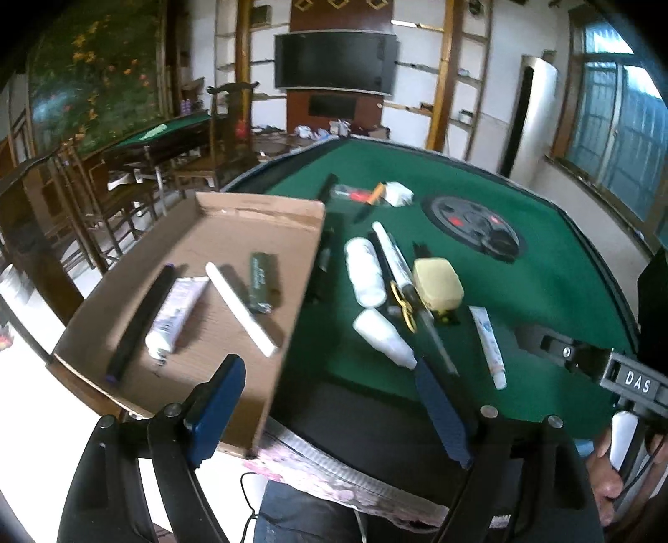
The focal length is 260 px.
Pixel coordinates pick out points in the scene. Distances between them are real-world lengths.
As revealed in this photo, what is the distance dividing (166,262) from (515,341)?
0.425m

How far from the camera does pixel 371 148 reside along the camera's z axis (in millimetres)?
734

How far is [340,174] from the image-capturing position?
531 millimetres

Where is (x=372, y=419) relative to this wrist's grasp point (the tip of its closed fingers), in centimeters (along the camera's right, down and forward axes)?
(3.1, 6.3, 4.1)

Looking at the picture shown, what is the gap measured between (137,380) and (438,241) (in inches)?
16.36

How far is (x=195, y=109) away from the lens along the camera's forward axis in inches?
97.16

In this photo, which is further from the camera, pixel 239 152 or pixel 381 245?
pixel 239 152

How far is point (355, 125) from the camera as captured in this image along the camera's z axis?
2288 mm

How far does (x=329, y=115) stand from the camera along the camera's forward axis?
229.2 centimetres

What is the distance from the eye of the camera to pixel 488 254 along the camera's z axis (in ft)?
1.164

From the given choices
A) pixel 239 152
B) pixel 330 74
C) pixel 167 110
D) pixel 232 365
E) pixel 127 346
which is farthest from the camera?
pixel 167 110

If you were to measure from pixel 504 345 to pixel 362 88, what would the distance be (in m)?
2.634

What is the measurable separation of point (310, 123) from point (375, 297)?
112.04 inches

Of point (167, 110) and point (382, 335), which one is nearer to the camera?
point (382, 335)

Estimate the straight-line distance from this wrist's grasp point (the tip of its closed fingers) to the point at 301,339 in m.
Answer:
0.099

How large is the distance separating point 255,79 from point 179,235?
3098 millimetres

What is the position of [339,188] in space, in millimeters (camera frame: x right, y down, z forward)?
(16, -181, 440)

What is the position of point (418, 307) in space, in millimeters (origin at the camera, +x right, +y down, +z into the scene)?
(88, 19, 245)

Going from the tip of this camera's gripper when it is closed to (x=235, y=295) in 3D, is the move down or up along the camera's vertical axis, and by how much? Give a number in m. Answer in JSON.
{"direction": "up", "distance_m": 0.028}

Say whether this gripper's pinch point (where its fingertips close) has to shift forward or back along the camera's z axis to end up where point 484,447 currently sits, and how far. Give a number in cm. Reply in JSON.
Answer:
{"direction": "back", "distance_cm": 7.9}

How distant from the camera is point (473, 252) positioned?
0.354 metres

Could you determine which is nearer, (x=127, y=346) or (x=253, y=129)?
(x=127, y=346)

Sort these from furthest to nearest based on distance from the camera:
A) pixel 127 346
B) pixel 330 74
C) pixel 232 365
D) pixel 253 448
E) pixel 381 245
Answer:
pixel 330 74 > pixel 381 245 > pixel 127 346 > pixel 253 448 > pixel 232 365

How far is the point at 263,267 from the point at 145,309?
13.1 centimetres

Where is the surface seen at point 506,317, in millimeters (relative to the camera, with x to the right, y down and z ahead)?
(218, 36, 262)

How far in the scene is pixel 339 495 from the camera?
13.6cm

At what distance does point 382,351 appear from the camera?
0.213 meters
